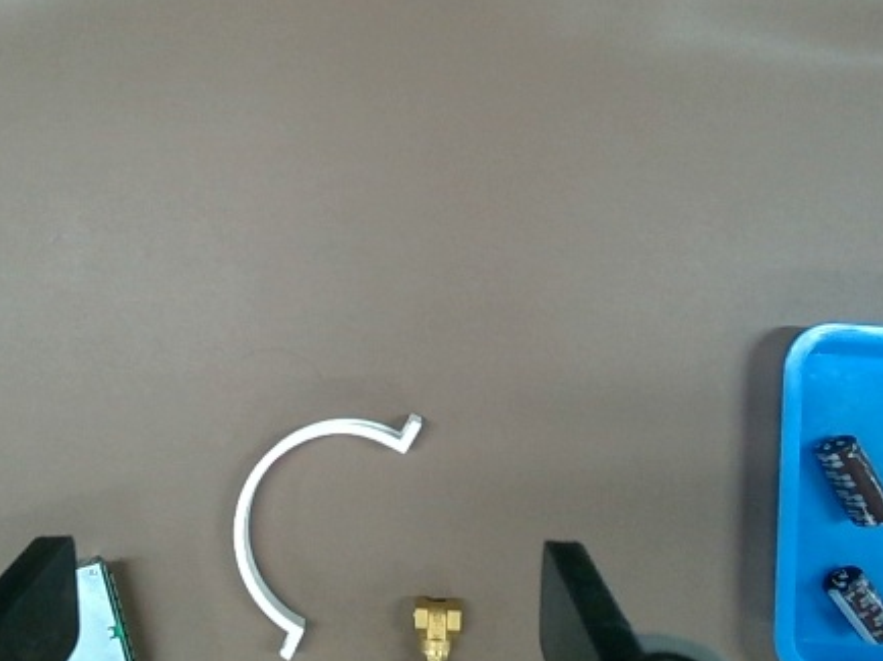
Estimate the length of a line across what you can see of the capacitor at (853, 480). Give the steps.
Real span ≈ 6.6 cm
Edges: (831, 438), (877, 524)
Span in the image = sqrt((877 - 831)^2 + (524 - 438)^2) = 98 px
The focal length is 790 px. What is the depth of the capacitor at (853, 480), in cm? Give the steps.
Distance from the camera = focal length * real span / span in the image = 790 * 6.6 / 98 = 53.2 cm
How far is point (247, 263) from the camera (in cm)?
61.1
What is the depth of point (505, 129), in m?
0.61
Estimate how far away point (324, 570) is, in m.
0.59
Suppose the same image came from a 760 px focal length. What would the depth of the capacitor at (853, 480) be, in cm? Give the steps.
Distance from the camera = focal length * real span / span in the image = 760 * 6.6 / 98 = 51.2 cm
